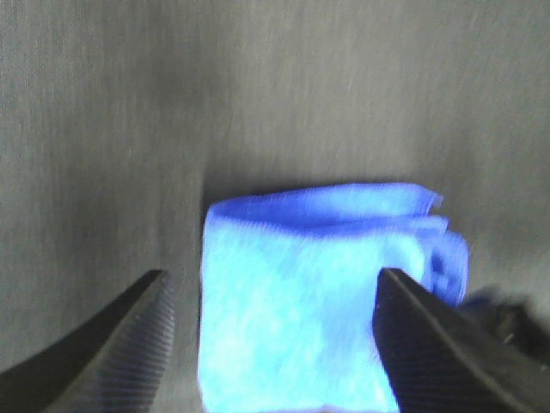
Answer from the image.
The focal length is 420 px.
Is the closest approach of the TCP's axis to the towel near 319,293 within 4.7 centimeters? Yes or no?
no
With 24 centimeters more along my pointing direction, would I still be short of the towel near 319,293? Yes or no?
no
